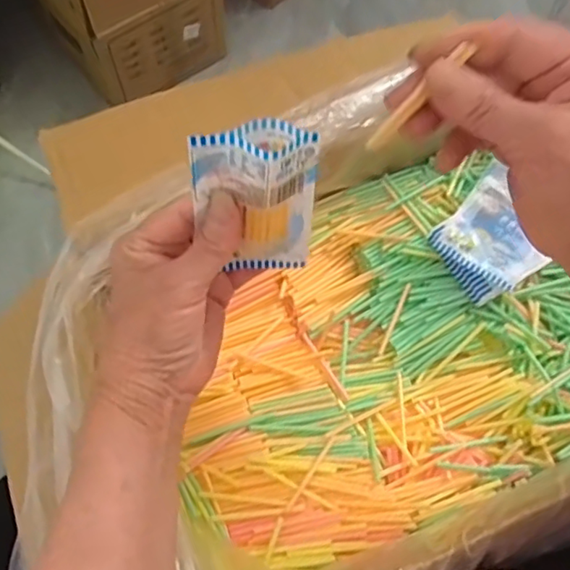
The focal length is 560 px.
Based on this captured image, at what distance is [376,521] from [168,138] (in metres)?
0.315

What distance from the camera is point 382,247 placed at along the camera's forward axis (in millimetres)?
456

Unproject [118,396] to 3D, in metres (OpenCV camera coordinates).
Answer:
(-0.084, 0.056, 0.283)

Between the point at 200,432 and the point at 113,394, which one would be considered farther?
the point at 200,432

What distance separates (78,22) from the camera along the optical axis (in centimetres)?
108.3

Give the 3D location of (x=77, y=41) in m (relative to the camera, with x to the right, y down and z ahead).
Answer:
(-0.426, -0.498, 1.155)

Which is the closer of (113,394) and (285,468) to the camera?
(113,394)

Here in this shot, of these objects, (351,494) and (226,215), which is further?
(351,494)

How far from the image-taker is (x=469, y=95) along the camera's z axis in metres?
0.247

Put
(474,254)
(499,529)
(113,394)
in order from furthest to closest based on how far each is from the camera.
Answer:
(474,254) → (499,529) → (113,394)

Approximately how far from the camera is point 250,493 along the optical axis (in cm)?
38.1

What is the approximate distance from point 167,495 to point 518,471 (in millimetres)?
235

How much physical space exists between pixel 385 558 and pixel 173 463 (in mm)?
129

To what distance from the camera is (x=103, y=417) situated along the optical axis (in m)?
0.280

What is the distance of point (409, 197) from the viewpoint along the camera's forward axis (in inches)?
18.33

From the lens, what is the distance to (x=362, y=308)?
1.489 feet

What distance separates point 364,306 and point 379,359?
4.5 cm

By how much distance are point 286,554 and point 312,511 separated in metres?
0.031

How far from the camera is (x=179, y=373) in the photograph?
298 mm

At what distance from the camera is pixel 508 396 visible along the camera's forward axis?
41.1 centimetres

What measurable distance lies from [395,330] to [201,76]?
1.094 m

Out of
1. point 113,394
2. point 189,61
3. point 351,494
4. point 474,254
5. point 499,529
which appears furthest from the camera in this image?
point 189,61

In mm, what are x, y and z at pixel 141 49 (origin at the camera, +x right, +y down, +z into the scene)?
(-302, -495, 1186)
